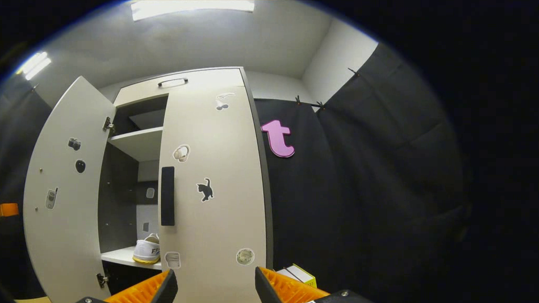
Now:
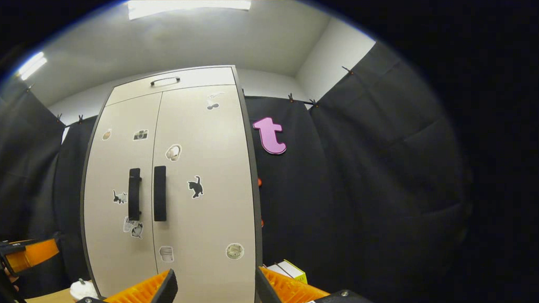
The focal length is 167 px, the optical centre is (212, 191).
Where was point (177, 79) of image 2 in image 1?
[185, 80]
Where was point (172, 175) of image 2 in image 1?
[180, 176]
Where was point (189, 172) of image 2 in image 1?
[197, 174]
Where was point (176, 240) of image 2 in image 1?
[184, 245]
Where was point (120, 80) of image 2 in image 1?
[126, 81]
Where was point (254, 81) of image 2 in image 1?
[260, 83]
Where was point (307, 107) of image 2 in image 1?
[315, 109]
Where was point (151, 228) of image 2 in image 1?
[158, 233]
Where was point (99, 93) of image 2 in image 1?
[105, 94]
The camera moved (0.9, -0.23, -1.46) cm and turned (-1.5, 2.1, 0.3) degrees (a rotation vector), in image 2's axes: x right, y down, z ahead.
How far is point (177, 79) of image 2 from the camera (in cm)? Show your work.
Same point in image 1: (185, 80)
Lens distortion: too large to triangulate
Estimated depth ≈ 48.5 cm
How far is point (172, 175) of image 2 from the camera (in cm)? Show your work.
Same point in image 1: (180, 176)
Lens distortion: small
With the camera's turn undone = (180, 176) rotated by (1.5, -2.1, -0.3) degrees = (173, 172)
Parallax in y = 172 - 175 = -3 px, too small to triangulate
Estimated depth ≈ 40.8 cm
